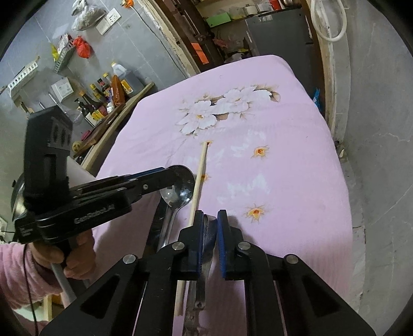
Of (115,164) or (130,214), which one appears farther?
(115,164)

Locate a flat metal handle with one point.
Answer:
[206, 237]

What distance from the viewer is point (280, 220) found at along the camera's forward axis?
10.9cm

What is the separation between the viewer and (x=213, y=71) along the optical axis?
0.364 meters

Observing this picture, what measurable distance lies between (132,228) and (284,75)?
349 millimetres

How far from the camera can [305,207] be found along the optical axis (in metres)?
0.105

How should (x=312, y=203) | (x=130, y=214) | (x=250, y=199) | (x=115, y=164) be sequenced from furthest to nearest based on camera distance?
(x=115, y=164) → (x=130, y=214) → (x=250, y=199) → (x=312, y=203)

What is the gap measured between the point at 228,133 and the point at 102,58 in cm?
99.3

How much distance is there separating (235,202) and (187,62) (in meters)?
0.786

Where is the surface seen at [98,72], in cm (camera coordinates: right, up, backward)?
(-69.8, 65.5, -67.2)

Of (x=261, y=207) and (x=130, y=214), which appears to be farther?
(x=130, y=214)

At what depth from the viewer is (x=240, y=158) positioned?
0.531ft

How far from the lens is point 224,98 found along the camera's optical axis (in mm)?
261

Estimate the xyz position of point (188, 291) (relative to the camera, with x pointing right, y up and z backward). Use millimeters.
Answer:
(-15, -92, -100)

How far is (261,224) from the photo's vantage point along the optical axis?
11.5cm

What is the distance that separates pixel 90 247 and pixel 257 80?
35.7cm

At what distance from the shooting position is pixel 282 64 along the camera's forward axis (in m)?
0.256

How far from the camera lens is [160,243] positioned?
145mm
